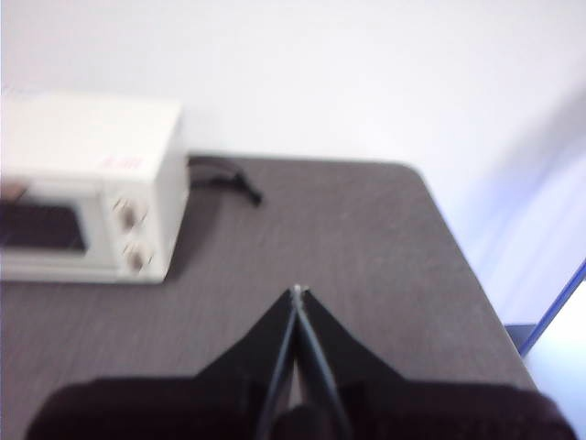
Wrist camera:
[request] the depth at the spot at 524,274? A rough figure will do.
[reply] 1.31 m
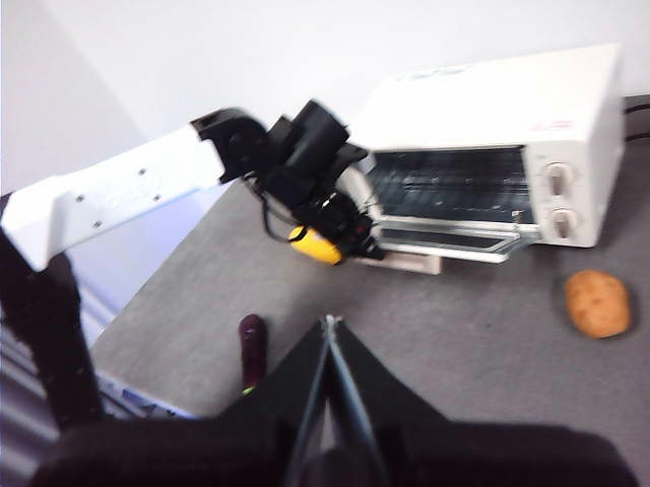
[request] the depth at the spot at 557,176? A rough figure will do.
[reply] 0.54 m
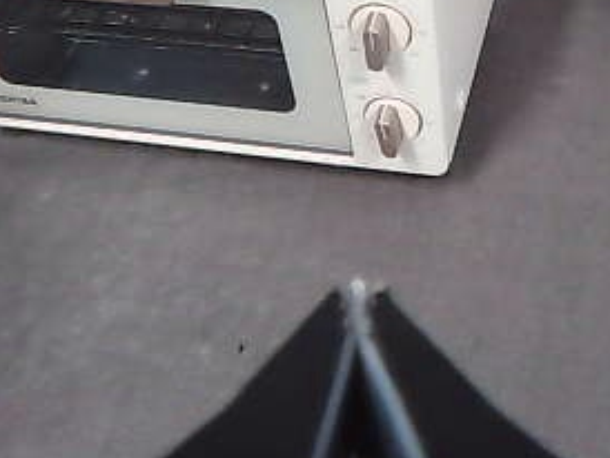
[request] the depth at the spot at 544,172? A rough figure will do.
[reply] 0.68 m
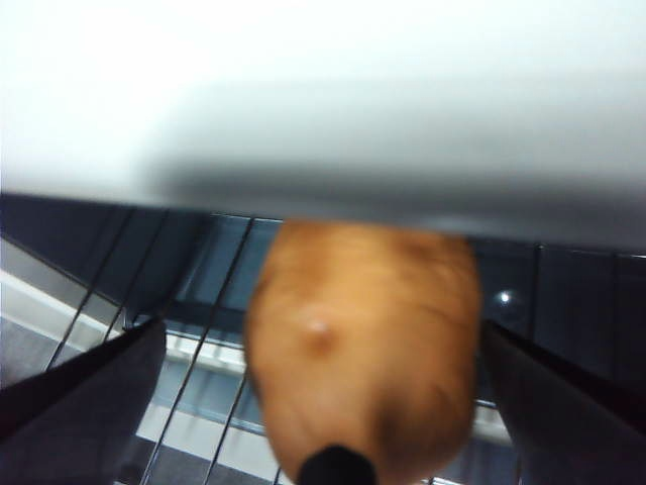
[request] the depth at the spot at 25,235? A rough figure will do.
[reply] 0.17 m
